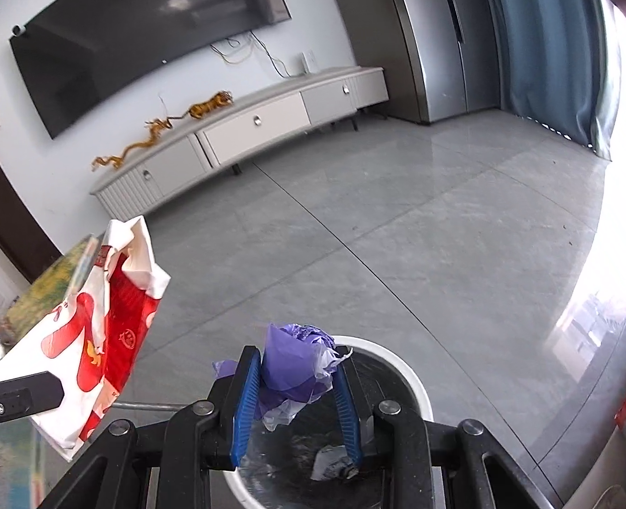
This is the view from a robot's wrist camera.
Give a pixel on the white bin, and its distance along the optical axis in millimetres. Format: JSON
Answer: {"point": [410, 386], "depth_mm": 278}
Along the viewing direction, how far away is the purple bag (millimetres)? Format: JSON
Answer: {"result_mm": 104}
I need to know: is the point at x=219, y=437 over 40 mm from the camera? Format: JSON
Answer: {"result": true}
